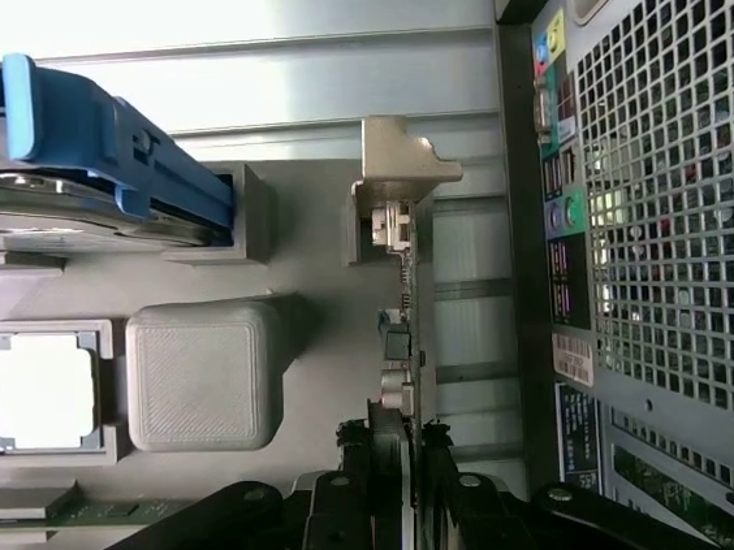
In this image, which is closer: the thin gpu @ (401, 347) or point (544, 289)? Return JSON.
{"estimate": "thin gpu @ (401, 347)"}
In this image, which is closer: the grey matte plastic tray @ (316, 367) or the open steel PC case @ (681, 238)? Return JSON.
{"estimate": "open steel PC case"}
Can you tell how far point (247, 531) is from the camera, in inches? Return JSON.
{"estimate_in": 3.8}
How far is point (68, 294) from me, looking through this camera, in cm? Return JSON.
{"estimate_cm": 23.5}
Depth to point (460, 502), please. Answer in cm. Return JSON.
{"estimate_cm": 10.0}
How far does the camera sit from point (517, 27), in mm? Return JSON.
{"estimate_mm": 229}
